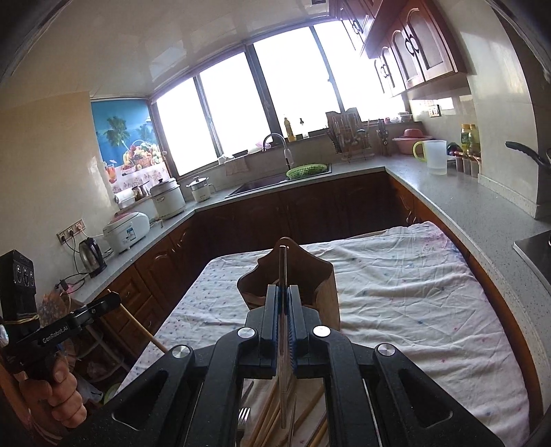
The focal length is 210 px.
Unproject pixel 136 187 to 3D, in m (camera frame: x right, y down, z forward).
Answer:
(-1.246, -0.418, 1.511)

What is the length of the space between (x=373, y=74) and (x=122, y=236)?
2.235 meters

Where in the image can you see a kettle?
(91,259)

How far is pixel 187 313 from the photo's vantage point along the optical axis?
1.565 feet

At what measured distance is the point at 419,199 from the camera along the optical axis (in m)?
0.607

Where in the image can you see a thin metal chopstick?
(282, 344)

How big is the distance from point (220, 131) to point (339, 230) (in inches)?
57.02

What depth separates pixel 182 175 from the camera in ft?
6.723

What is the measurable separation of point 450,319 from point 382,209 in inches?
40.13

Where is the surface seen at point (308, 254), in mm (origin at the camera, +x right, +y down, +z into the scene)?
(41, 27, 298)

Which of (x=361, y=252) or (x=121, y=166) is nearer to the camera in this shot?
(x=361, y=252)

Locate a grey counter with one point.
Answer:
[464,203]

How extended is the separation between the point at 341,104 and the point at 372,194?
91.9 cm

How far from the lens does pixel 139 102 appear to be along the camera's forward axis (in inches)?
61.36

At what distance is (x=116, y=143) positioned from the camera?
1345mm

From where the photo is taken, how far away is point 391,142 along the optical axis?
4.234ft

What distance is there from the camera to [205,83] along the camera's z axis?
1579 millimetres

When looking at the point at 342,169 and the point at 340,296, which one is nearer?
the point at 340,296

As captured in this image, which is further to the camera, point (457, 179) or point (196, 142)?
point (196, 142)

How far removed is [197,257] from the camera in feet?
4.780
